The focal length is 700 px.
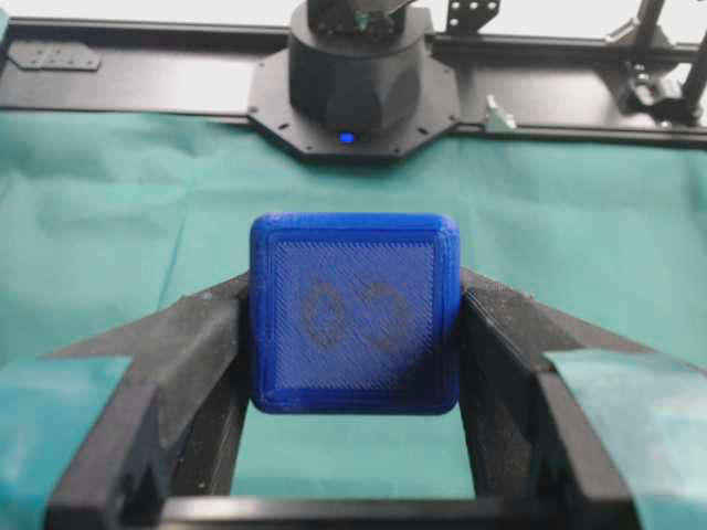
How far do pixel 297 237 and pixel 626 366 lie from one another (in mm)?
58

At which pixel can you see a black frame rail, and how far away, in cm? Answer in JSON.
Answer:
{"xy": [134, 83], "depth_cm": 71.7}

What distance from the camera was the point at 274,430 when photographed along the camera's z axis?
0.451m

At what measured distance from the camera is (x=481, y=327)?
13.2cm

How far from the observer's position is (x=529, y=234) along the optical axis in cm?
57.7

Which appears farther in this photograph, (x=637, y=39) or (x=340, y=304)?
(x=637, y=39)

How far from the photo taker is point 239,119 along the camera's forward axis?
65.4 centimetres

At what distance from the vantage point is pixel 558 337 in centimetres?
11.3

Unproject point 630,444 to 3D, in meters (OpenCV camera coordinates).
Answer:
(0.037, 0.023, 0.089)

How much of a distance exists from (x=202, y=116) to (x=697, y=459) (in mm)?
616

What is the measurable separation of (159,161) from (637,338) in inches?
16.48

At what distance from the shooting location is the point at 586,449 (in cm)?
8.9

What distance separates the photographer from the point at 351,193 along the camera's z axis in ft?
1.975

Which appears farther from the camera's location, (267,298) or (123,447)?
(267,298)

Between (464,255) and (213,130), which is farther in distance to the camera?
(213,130)

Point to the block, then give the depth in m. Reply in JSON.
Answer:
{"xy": [354, 313], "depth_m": 0.125}

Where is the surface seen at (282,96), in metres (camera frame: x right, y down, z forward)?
(-0.055, -0.154, 0.659)

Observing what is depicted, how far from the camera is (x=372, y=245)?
125mm

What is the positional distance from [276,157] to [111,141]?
0.150m
